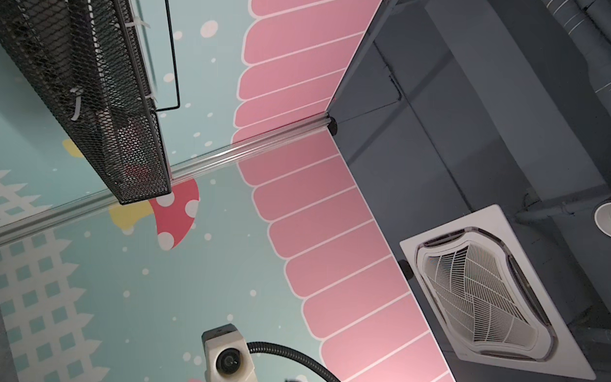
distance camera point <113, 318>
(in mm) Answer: 686 mm.
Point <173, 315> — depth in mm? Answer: 731 mm.
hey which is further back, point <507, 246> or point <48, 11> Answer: Point <507, 246>.
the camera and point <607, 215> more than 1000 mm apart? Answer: Yes.
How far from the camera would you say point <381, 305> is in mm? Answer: 898 mm.
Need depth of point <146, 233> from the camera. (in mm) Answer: 776 mm.
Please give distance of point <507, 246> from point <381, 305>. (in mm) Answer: 1486 mm.
